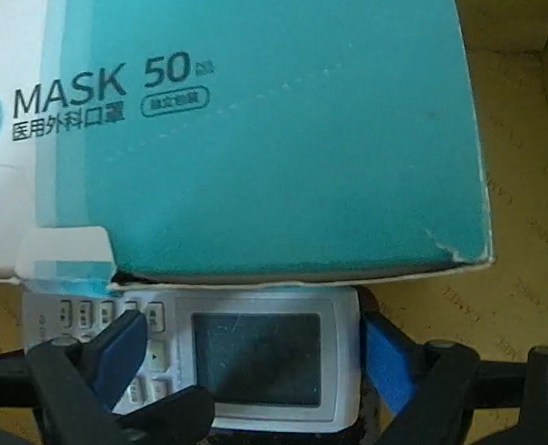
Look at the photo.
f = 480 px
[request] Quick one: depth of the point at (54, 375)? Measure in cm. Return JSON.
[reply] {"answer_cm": 7.5}
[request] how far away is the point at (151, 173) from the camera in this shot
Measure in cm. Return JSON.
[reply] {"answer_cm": 11.1}
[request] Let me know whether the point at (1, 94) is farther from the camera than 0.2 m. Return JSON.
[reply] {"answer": false}
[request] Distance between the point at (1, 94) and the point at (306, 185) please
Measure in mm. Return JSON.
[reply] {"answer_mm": 96}
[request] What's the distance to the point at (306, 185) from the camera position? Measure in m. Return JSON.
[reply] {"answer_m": 0.101}
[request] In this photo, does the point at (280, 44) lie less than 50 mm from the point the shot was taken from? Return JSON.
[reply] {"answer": false}
